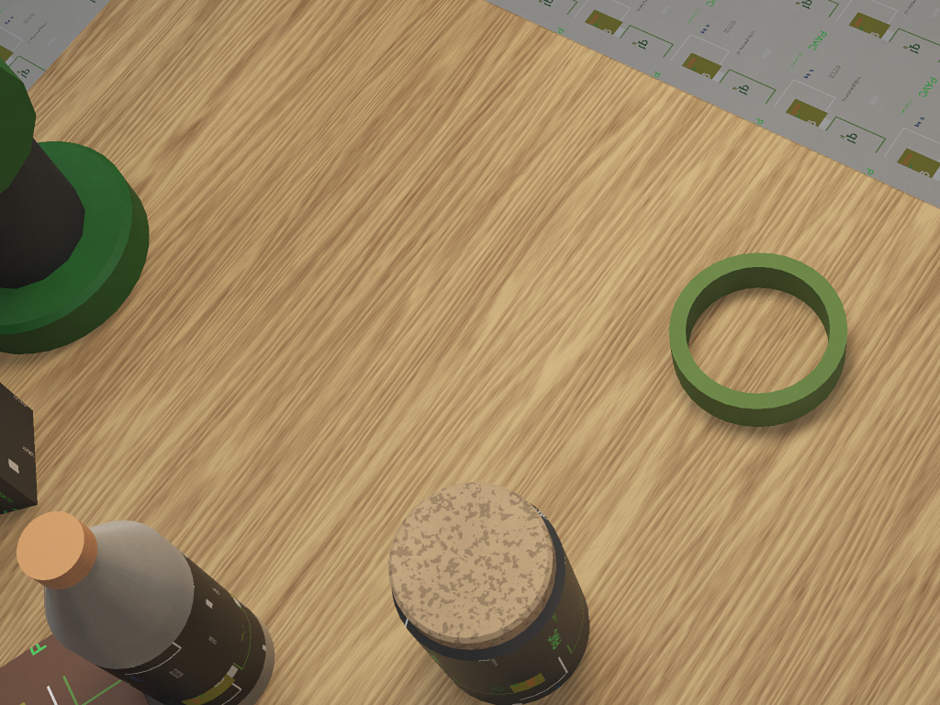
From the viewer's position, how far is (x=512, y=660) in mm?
651

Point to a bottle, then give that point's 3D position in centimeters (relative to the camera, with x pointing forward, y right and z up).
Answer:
(146, 611), at (62.9, -14.2, -11.4)

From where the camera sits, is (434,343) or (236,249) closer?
(434,343)

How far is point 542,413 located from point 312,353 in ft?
0.476

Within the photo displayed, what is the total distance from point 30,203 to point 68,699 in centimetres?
28.0

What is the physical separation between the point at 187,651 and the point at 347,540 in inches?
5.52

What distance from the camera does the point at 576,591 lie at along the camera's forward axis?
685 millimetres

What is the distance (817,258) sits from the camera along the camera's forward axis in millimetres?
805

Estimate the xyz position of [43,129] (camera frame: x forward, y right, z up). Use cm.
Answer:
(96.0, -28.6, 14.9)

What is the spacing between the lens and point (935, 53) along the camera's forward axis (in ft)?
5.829

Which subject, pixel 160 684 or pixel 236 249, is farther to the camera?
pixel 236 249

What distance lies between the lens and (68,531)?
59.6cm

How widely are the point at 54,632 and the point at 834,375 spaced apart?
412 mm

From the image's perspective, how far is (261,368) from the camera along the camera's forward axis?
845 millimetres

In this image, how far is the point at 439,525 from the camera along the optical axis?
0.653 m

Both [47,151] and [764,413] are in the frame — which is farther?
[47,151]

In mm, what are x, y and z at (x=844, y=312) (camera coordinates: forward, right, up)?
(761, 199, 21)

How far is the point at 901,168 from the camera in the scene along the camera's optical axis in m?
1.715
